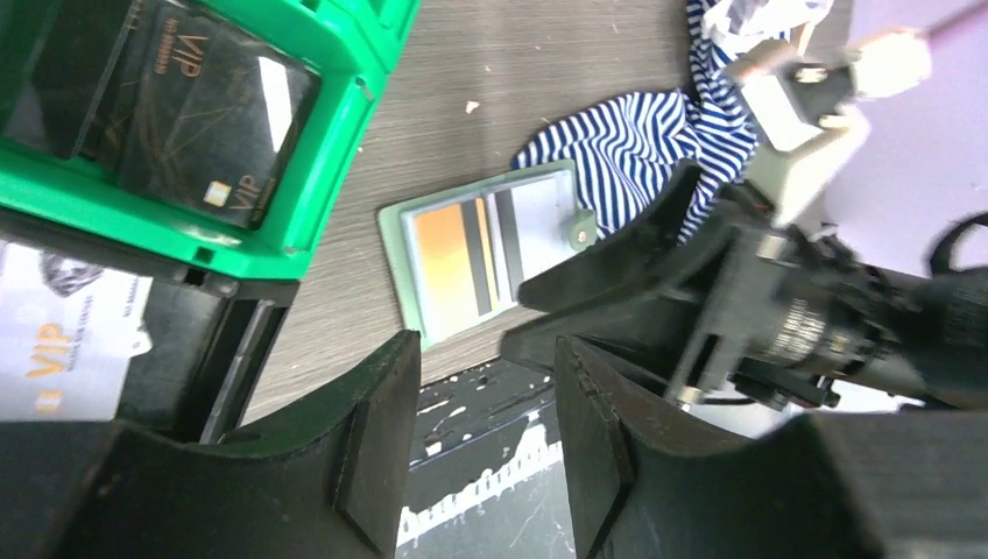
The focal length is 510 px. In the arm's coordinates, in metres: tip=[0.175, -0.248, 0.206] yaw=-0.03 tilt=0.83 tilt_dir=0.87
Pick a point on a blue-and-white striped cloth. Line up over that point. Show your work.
Blue-and-white striped cloth: at (626, 140)
Going straight down, the gripper lands at: (310, 247)
Offset right in the image ≈ 0.246 m
Offset up in the image ≈ 0.063 m
Image right, in the arm's axes = (cos(yaw), sin(yaw)) = (cos(-0.03), sin(-0.03)) = (1.000, -0.030)
Image up, in the arm's axes = (-sin(yaw), cos(yaw)) = (0.030, 1.000)
Move = offset right × image right + offset up × image up = 0.246 × (1.000, -0.030) + 0.063 × (0.030, 1.000) = (0.248, 0.056) m
New position = tip + move = (0.175, -0.248) + (0.248, 0.056) = (0.423, -0.192) m
Length of the move = √(0.248² + 0.056²) = 0.254 m
Already lined up (within 0.02 m)? 0.254 ≥ 0.02, so no
